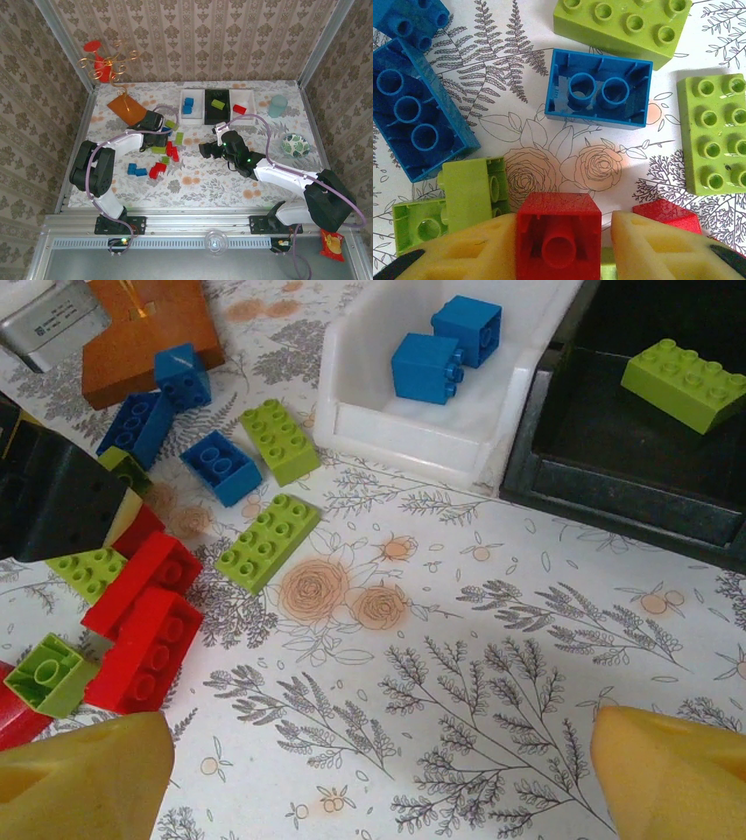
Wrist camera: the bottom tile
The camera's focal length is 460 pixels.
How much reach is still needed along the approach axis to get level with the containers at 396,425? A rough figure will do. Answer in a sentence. Along where the gripper points, the separation between its tips and the containers at 396,425 is 20cm.
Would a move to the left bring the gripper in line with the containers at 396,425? No
